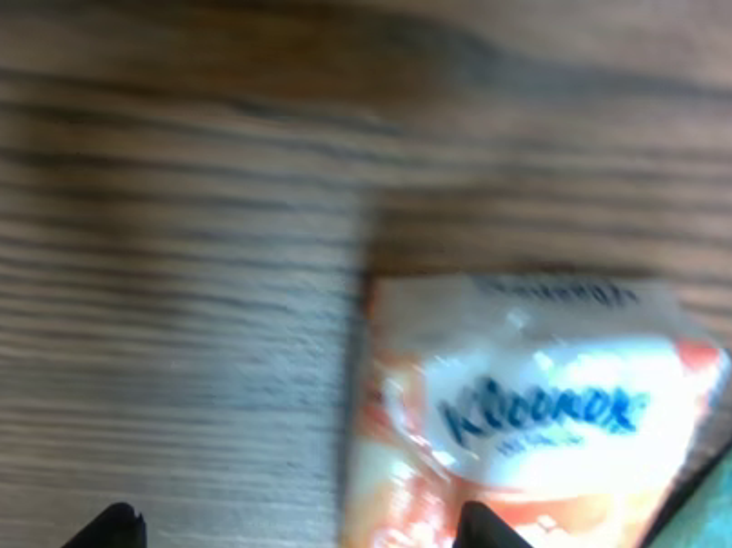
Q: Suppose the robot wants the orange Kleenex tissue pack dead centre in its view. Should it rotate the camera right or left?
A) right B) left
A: A)
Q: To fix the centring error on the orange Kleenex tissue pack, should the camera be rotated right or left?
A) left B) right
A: B)
